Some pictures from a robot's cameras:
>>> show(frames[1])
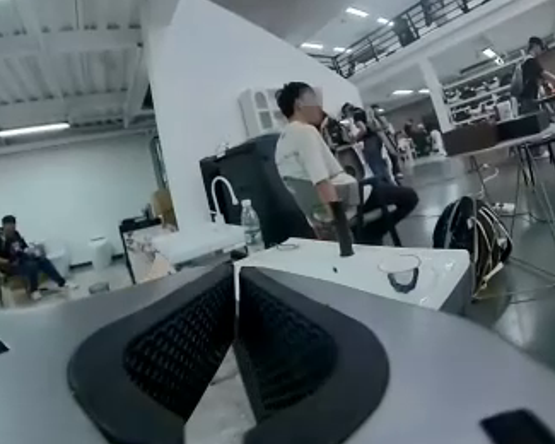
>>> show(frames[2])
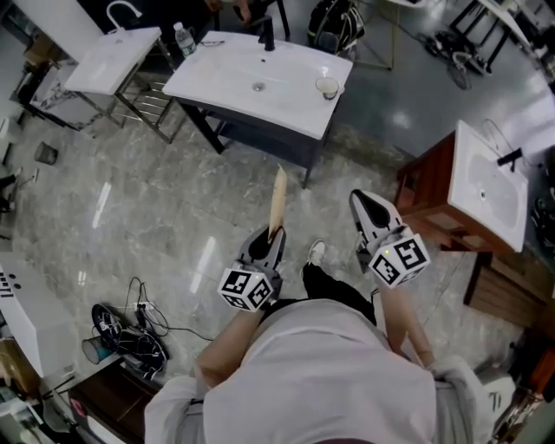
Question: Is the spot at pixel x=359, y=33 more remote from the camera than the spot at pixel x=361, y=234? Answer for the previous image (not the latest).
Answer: yes

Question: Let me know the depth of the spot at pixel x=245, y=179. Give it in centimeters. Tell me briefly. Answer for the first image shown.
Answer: 184 cm from the camera.

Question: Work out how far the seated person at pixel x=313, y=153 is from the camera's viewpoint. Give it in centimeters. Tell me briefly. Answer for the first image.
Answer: 120 cm or so.

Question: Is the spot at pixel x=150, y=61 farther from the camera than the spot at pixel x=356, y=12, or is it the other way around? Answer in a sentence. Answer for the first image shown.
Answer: The spot at pixel x=356, y=12 sits farther back.

